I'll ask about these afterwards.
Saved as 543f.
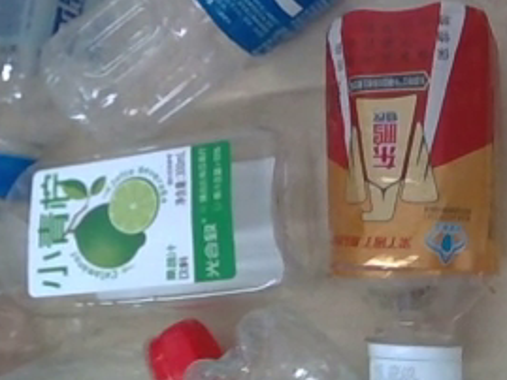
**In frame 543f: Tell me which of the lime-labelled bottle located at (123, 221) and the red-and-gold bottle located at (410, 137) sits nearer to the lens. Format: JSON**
{"result": "red-and-gold bottle"}

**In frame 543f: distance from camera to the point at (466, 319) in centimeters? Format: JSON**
{"result_cm": 27.6}

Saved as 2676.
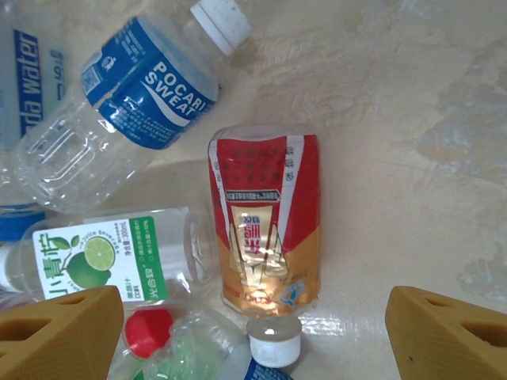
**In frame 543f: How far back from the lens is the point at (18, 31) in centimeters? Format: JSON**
{"result_cm": 32.2}

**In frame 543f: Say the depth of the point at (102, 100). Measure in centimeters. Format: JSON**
{"result_cm": 29.4}

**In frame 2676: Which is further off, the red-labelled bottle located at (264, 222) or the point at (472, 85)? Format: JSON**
{"result": "point at (472, 85)"}

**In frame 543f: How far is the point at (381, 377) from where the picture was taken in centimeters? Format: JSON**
{"result_cm": 24.7}

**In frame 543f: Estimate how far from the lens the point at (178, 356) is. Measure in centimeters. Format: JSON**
{"result_cm": 28.4}

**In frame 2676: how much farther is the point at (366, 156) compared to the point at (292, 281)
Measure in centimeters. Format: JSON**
{"result_cm": 3.7}

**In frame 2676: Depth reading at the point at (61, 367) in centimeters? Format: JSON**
{"result_cm": 6.8}

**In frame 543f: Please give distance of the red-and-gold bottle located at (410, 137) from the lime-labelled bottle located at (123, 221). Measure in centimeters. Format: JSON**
{"result_cm": 12.1}

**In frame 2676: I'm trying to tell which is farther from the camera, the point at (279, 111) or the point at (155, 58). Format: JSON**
{"result": "point at (279, 111)"}

